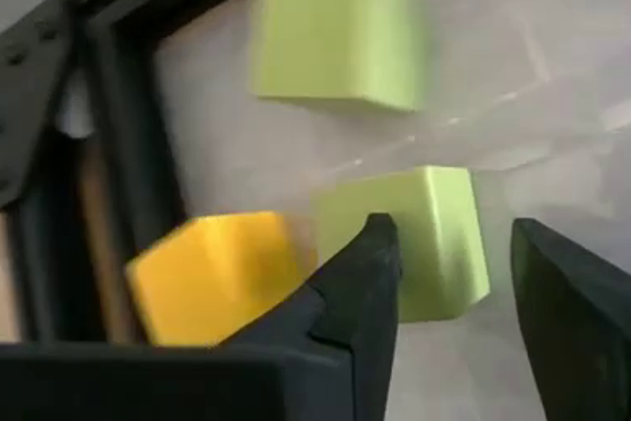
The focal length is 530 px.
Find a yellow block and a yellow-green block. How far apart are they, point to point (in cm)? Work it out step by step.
Yellow block: at (218, 272), depth: about 12.4 cm
Yellow-green block: at (340, 46), depth: about 10.8 cm
Gap in the image plane: about 5.8 cm
Depth gap = 12.4 - 10.8 = 1.6 cm
Distance = sqrt(gap in the image plane^2 + depth gap^2) = sqrt(5.8^2 + 1.6^2) = 6.0 cm
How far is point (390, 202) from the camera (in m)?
0.109
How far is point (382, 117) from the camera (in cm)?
13.8
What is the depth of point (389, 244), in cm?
9.2
